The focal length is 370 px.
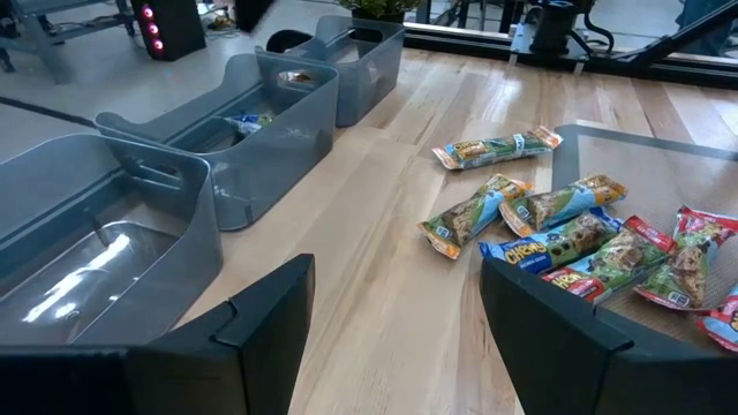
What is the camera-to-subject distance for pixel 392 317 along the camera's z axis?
0.833 feet

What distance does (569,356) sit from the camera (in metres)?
0.067

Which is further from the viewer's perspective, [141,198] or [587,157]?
[587,157]

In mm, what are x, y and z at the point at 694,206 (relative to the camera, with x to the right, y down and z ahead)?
(306, -4, 350)

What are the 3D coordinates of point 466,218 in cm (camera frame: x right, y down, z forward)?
(7.7, 0.6, 30.6)

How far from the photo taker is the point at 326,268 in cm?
28.8

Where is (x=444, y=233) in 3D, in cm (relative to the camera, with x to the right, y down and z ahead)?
(5.7, 1.8, 29.5)

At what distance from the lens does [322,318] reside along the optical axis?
25.3 cm

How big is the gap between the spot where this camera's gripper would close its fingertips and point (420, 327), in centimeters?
15.2

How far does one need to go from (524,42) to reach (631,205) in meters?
0.444

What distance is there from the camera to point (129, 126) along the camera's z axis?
315mm

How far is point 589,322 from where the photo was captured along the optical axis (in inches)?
2.65

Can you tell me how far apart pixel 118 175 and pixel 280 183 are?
13.0 cm

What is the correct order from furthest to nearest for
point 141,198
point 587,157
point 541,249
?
point 587,157 → point 141,198 → point 541,249

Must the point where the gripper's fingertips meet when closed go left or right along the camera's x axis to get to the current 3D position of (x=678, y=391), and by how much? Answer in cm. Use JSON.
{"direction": "right", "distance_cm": 2.9}

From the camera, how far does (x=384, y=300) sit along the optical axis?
10.43 inches

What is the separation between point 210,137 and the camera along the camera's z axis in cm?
40.4

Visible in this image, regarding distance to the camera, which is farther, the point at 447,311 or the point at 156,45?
the point at 156,45

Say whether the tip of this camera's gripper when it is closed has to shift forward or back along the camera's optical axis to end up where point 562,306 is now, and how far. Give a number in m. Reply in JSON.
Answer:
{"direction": "back", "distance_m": 0.036}

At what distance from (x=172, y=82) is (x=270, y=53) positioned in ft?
8.120

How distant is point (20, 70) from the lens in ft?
8.630

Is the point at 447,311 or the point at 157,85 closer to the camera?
the point at 447,311

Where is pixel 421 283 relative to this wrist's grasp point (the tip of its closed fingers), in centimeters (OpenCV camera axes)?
(2.7, 3.4, 16.8)

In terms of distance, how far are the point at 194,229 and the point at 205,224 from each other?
12mm

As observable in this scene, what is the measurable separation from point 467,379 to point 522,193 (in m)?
0.183

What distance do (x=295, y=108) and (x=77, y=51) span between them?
11.927 ft

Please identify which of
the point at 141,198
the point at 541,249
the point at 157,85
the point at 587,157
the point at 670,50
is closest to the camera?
the point at 541,249
